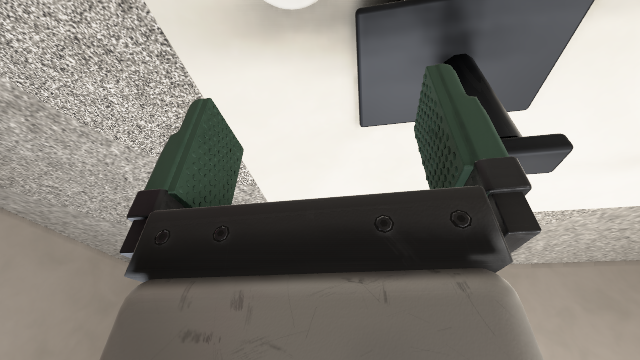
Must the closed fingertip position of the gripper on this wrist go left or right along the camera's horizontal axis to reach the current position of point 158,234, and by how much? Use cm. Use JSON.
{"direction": "left", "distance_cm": 4.5}

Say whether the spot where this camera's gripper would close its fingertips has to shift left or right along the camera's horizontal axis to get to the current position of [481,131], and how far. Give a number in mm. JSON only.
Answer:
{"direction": "right", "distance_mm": 52}

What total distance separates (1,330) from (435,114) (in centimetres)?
373.2

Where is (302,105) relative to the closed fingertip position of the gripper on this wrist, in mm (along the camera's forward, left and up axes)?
(282, 28, 87)

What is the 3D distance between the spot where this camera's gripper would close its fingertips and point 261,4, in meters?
0.249

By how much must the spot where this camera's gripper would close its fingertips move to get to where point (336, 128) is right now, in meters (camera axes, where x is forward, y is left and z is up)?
(0.321, -0.029, 0.058)

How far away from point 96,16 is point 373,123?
1242 millimetres

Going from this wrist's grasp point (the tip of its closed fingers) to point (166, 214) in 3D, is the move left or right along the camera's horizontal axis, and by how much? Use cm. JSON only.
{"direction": "left", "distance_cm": 4.5}

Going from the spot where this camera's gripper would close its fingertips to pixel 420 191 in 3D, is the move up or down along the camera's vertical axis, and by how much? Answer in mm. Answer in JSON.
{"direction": "down", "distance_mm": 36}

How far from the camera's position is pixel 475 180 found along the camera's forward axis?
0.076 metres

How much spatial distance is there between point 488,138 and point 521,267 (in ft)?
13.649

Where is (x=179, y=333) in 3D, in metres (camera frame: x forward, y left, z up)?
(0.056, 0.031, -0.034)

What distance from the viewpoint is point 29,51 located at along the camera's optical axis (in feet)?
3.649

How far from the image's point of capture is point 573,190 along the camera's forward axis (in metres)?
0.591

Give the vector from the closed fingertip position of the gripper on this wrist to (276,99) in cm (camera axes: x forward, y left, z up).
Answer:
(27.4, 6.8, 9.4)

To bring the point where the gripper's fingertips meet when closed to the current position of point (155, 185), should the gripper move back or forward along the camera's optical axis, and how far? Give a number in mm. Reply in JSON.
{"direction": "back", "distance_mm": 35}

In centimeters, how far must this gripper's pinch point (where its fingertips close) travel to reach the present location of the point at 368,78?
26.3

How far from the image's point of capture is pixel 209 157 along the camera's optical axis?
0.372 feet

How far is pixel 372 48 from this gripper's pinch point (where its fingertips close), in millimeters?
246

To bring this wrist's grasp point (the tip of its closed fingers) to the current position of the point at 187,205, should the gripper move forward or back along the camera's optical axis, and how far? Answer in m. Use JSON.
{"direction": "back", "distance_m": 0.030}
